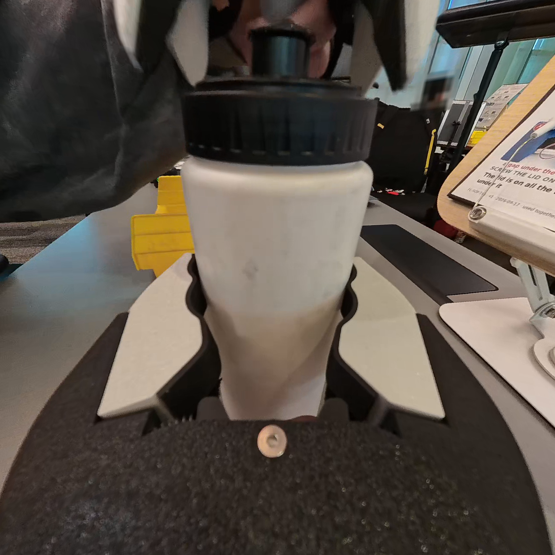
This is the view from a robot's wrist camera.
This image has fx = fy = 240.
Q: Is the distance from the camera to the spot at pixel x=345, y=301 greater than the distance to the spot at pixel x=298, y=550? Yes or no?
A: yes
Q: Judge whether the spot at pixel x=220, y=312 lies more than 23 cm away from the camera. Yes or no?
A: no
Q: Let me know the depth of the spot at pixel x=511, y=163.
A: 21.3 cm
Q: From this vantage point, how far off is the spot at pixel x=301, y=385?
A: 11.7 cm
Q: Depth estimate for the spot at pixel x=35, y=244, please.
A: 182.4 cm
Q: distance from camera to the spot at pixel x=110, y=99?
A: 17.8 cm
